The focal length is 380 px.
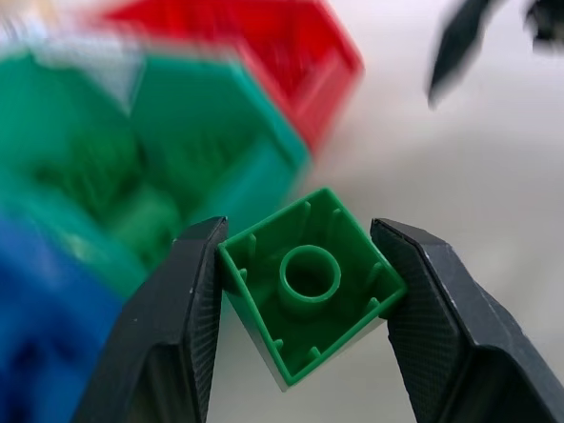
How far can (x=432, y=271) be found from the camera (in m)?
0.071

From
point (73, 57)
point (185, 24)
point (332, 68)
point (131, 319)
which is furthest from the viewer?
point (185, 24)

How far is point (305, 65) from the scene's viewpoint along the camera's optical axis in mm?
279

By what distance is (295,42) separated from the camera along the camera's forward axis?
0.301 meters

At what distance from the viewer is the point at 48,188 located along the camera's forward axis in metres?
0.218

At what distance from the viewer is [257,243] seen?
9.1 centimetres

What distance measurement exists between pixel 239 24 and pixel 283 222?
0.275 m

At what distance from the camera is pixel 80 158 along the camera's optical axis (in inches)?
9.14

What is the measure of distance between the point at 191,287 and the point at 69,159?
0.208 metres

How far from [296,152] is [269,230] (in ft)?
0.369

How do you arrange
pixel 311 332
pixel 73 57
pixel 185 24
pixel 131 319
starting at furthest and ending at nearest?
pixel 185 24
pixel 73 57
pixel 311 332
pixel 131 319

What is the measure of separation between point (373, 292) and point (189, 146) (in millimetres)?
162

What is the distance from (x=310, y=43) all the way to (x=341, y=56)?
1.19 inches

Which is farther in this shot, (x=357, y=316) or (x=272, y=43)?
(x=272, y=43)

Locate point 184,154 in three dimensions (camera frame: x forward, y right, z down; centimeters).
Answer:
(22.1, -5.8, -3.4)

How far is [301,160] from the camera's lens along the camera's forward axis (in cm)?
20.1

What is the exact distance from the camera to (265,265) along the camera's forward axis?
0.098 m

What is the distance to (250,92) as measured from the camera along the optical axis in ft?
0.590

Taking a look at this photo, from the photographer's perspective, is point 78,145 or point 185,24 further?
point 185,24

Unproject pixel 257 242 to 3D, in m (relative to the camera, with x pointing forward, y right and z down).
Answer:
(0.091, -0.006, 0.007)

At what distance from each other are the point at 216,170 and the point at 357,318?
0.459 ft

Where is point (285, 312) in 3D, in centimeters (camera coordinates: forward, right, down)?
(9.1, 0.1, 2.5)

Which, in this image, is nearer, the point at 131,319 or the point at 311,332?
the point at 131,319
